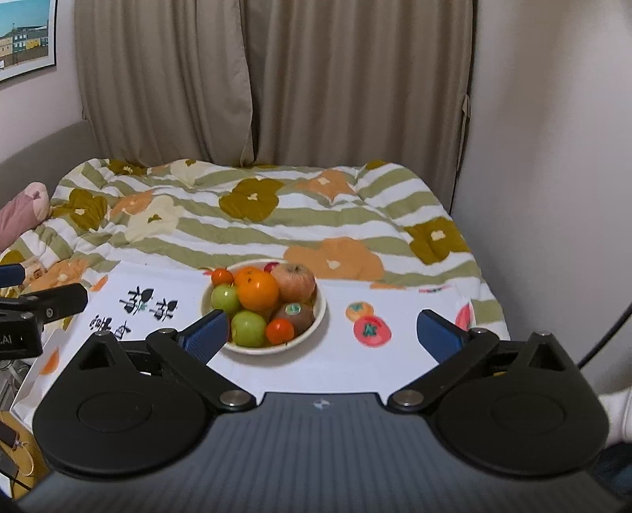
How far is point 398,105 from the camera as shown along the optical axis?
1.28 metres

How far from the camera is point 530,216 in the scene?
2.626 feet

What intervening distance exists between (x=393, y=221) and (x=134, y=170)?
141.4cm

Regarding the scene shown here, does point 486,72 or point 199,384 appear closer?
point 199,384

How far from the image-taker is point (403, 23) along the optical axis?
1.03 meters

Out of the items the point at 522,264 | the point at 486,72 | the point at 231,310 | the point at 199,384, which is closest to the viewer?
the point at 199,384

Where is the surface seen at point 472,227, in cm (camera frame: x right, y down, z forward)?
(71.1, -6.8, 124.3)

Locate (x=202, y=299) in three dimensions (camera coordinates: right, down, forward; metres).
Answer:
(-0.185, 0.090, 0.436)

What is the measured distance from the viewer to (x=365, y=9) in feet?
3.31

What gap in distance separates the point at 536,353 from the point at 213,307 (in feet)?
1.41

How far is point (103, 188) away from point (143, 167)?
0.41m

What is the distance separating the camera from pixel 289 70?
3.963 ft

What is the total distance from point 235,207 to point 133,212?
17.81 inches

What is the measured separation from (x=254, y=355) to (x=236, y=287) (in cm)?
10.6

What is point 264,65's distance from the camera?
45.10 inches

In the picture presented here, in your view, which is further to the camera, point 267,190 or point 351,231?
point 267,190

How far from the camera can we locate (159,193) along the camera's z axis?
1.13 meters

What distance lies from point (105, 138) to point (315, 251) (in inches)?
61.14

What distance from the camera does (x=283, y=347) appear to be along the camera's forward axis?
1.223 feet

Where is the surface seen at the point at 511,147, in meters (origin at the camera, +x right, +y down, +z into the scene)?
(0.717, -0.355, 0.893)

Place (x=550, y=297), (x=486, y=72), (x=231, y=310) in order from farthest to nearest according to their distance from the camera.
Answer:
(x=486, y=72)
(x=550, y=297)
(x=231, y=310)

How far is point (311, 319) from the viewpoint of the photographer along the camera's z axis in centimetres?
41.6

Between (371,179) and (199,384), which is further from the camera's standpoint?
(371,179)
